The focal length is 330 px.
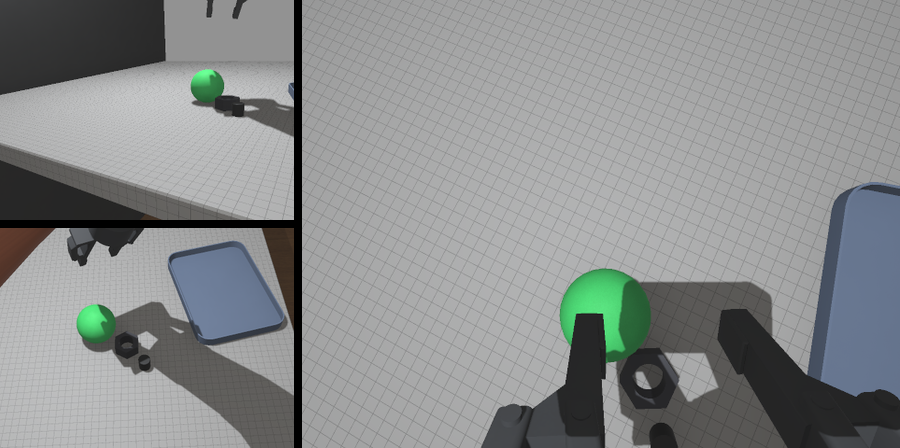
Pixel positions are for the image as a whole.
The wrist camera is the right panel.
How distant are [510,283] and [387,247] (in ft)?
0.392

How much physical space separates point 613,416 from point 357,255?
26.5cm

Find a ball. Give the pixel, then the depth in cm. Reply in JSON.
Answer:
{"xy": [615, 307], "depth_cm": 21.3}

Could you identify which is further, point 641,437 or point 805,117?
point 805,117

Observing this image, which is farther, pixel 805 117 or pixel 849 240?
pixel 805 117

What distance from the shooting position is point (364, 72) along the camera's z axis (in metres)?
0.329

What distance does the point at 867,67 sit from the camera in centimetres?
29.2

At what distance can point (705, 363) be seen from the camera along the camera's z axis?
0.868 feet

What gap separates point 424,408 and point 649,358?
0.192 metres

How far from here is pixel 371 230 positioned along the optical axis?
30.3 centimetres

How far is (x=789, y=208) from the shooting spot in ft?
0.913

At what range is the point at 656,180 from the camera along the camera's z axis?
0.953 ft

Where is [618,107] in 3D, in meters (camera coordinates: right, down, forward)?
(0.016, -0.106, 0.303)

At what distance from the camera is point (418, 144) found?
31.3 centimetres

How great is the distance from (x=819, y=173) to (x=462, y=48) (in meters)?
0.349

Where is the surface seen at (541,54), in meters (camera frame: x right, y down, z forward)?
(-0.057, -0.162, 0.318)

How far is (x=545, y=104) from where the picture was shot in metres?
0.309

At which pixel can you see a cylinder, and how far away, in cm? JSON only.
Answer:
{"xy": [662, 436], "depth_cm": 24.0}

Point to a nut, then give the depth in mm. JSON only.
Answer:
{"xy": [657, 393], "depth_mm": 251}

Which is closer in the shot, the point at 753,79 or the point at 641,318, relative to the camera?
the point at 641,318
